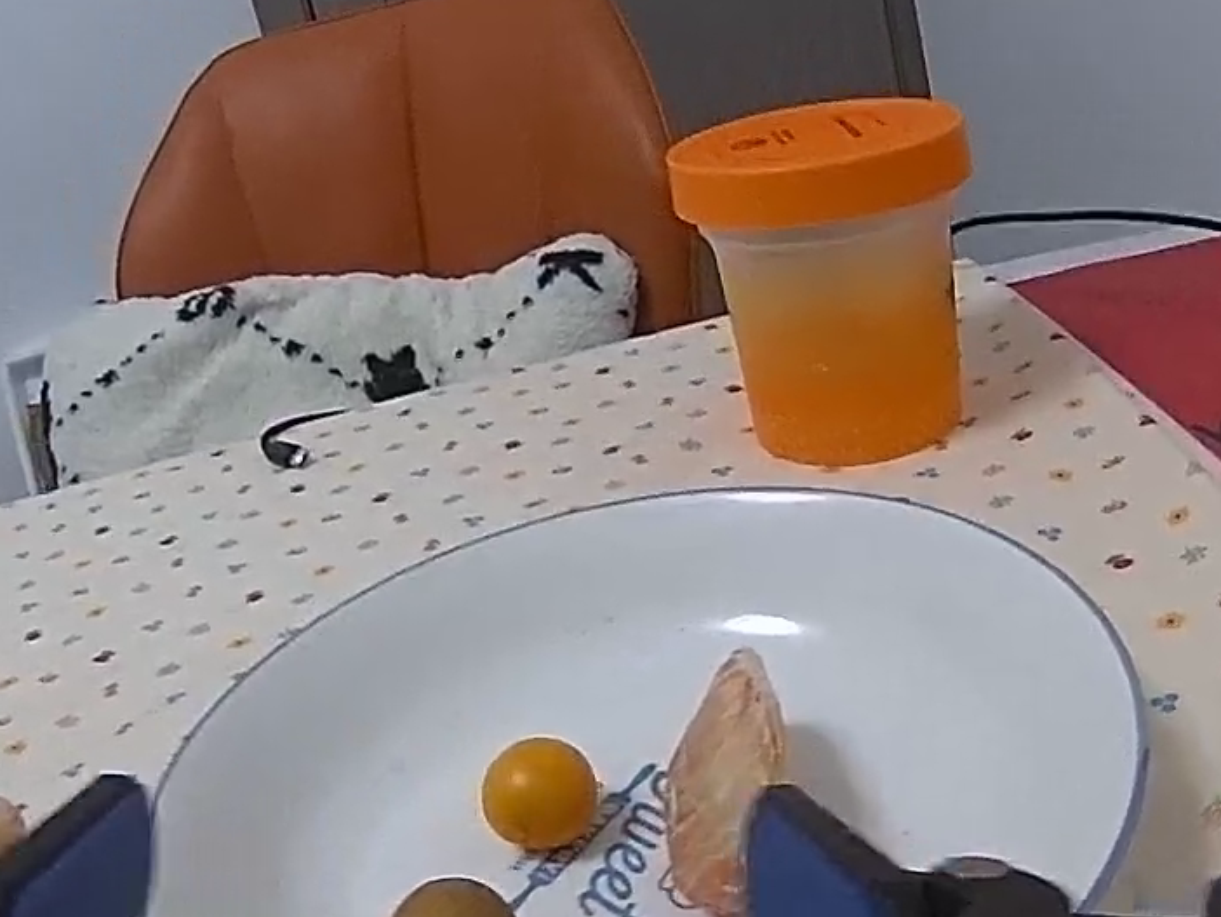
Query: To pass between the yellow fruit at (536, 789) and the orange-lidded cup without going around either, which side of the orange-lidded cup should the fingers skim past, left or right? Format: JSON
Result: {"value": "left"}
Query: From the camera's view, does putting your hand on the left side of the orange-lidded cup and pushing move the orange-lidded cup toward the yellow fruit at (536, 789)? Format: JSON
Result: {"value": "no"}
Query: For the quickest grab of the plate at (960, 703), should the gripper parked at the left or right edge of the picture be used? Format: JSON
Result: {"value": "right"}
